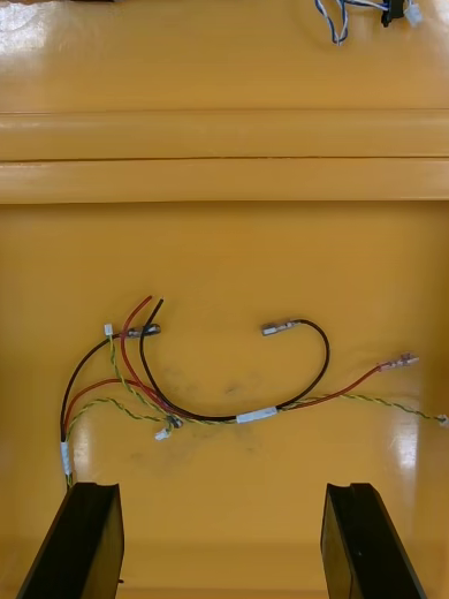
- For this photo, is the point at column 283, row 35 or the point at column 32, row 403 closer to the camera?
- The point at column 283, row 35 sits closer.
- Along the viewing direction, how far away is the yellow bin at pixel column 236, row 253?
- The depth is 24 cm.
- How far is the point at column 347, row 103 from where the picture was taken?
- Maybe 21 cm.
